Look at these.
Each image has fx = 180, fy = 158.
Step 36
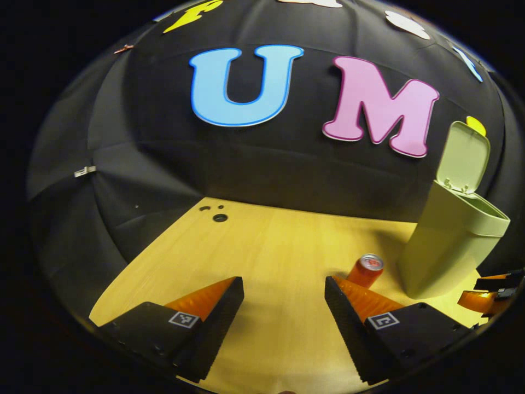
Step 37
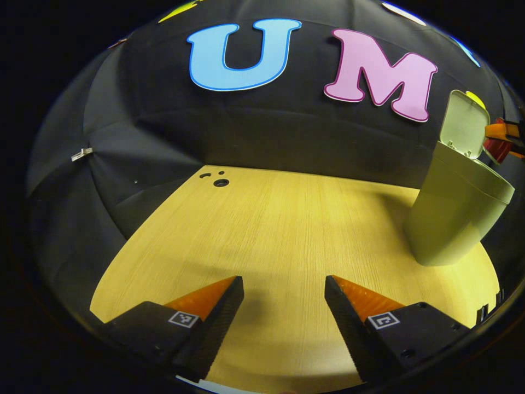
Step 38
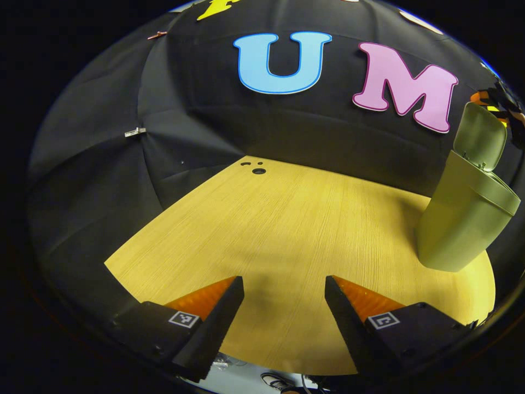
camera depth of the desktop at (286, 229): 43.5 cm
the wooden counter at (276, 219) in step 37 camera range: 45.6 cm
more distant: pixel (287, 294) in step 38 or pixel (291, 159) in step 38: pixel (291, 159) in step 38
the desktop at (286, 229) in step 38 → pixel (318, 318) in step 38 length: 25.8 cm
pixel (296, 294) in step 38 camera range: 27.4 cm
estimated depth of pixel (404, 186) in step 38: 54.9 cm
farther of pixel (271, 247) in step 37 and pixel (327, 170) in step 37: pixel (327, 170) in step 37
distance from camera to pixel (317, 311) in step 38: 23.5 cm
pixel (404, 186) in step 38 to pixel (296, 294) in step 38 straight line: 63.5 cm
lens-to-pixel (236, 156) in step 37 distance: 65.5 cm
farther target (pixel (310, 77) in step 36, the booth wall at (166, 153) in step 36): the booth wall at (166, 153) in step 36
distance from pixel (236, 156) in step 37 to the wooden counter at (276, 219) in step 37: 33.8 cm
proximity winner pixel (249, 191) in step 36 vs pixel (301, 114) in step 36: pixel (301, 114) in step 36
